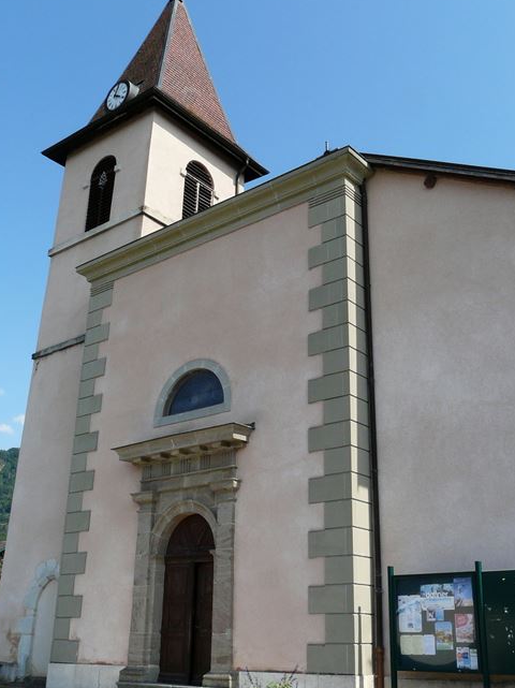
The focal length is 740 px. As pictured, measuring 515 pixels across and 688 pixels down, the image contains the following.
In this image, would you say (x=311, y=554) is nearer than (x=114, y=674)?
Yes

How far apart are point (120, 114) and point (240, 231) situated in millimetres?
7190

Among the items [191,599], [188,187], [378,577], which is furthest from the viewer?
[188,187]

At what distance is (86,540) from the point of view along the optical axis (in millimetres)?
13700

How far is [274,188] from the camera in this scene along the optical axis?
13.1 metres

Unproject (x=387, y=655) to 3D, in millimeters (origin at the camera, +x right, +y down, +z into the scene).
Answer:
(1744, 4164, 9772)

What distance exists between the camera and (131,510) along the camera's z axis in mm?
13204

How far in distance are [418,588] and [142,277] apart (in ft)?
28.5

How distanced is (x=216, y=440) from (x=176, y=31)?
50.1ft

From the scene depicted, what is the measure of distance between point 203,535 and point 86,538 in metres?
2.72

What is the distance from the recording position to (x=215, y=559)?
11572 millimetres

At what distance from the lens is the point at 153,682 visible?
11.8 meters

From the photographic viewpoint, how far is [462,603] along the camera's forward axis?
8862 mm

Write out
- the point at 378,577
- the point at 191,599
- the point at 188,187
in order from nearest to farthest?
the point at 378,577 < the point at 191,599 < the point at 188,187

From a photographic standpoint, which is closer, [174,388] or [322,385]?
[322,385]

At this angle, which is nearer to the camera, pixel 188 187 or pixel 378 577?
pixel 378 577

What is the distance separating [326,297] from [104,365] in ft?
18.1

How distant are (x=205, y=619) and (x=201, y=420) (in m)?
3.25

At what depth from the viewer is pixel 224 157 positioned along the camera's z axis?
20394 mm

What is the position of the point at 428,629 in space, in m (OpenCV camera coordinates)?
(2.13, 3.55, 9.08)

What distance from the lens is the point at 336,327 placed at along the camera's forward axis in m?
11.4

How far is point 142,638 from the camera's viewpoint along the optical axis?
12.0 m

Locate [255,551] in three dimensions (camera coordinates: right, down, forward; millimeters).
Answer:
(-24, 3118, 11072)
